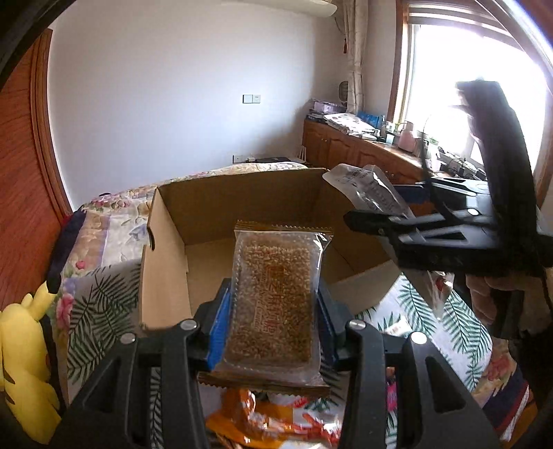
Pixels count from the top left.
Query: What is the Euclidean distance between the open cardboard box near (x=166, y=263) and the leaf-and-flower cover near (x=100, y=287)?
(A) 61.8 cm (B) 32.7 cm (C) 17.3 cm (D) 117.0 cm
Result: C
Query: What is the Euclidean distance between the point at (x=335, y=130) and the point at (x=306, y=292)?
(A) 89.0 cm (B) 389.3 cm (C) 42.6 cm (D) 186.2 cm
Result: D
Query: What is the Euclidean distance between the pouch near (x=370, y=187) and the point at (x=351, y=218)?
(A) 1.8 cm (B) 3.8 cm
Result: B
Query: What is the Euclidean distance between the point at (x=106, y=308) and the point at (x=187, y=151)?
(A) 261.6 cm (B) 383.9 cm (C) 178.2 cm
Result: C
